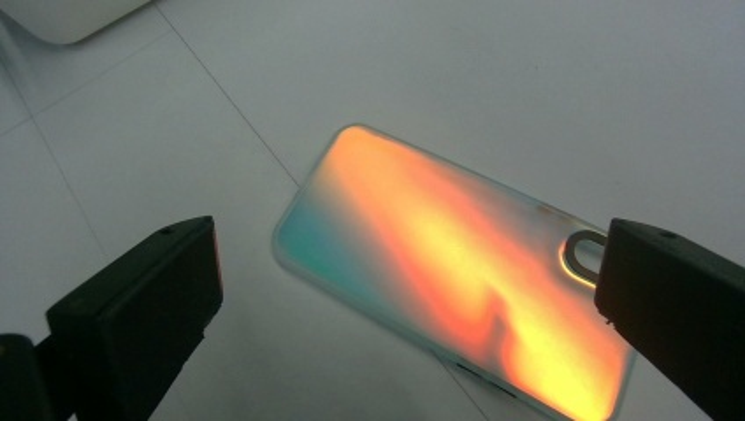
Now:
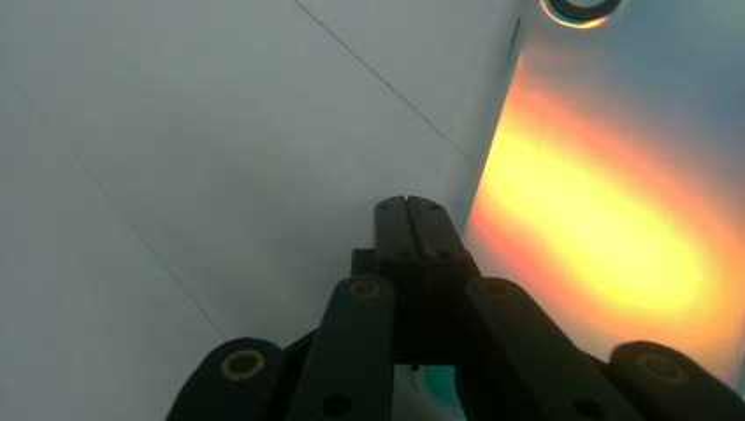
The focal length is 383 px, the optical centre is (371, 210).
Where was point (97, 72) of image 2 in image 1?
[224, 348]
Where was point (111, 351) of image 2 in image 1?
out of view
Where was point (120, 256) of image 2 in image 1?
out of view
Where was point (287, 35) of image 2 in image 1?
[394, 348]
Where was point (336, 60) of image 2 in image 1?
[435, 378]
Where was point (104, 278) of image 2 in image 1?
out of view
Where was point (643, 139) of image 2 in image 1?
out of view
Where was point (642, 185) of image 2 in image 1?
out of view
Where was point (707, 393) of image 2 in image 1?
on the gripper
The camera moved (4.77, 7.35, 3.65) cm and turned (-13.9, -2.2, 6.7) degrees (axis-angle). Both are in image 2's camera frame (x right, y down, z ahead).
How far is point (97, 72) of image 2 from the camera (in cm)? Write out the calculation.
Match in image 1: (224, 348)
Lens distortion: small
With the camera's turn undone = (224, 348) rotated by (13.9, 2.2, -6.7) degrees = (259, 263)
Parallax in y = 263 - 72 = 191 px
Pixels from centre = 263 - 210 = 53 px
Depth = (focal length * move down - pixels from centre * move ahead) / parallax = (383 * 7.35 - 53 * 3.65) / 191 = (2815.05 - 193.45) / 191 = 2621.6 / 191 = 13.7 cm
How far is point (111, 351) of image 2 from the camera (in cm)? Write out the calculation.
Match in image 1: out of view, so can't triangulate
Depth by eye ~ 12.5 cm
